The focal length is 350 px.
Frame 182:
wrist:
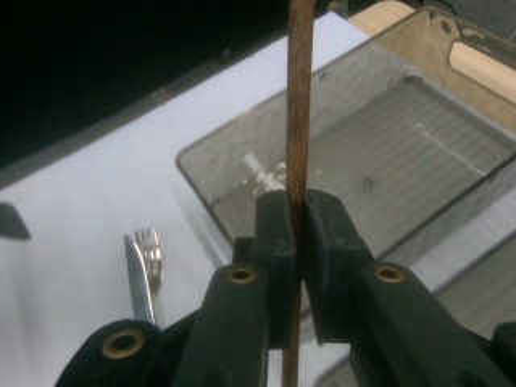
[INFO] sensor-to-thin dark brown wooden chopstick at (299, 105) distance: 9.1 centimeters
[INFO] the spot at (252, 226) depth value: 30.9 centimeters
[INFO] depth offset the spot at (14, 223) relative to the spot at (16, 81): -82.2 centimeters
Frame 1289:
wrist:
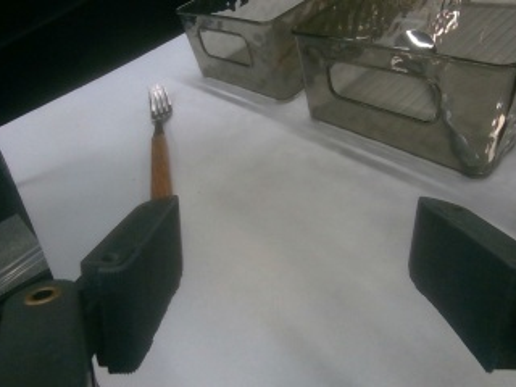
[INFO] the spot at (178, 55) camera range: 48.5 centimeters
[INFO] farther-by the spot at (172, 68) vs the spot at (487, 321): 38.9 centimeters
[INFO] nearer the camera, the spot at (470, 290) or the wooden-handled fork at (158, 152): the spot at (470, 290)
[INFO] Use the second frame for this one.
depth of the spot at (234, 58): 34.9 centimeters
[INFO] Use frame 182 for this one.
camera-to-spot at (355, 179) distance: 31.3 centimeters
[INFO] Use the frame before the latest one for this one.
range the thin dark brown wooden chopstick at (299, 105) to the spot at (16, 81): 121.0 centimeters
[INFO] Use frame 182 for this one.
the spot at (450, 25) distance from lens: 29.6 centimeters
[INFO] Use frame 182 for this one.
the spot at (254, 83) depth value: 41.0 centimeters
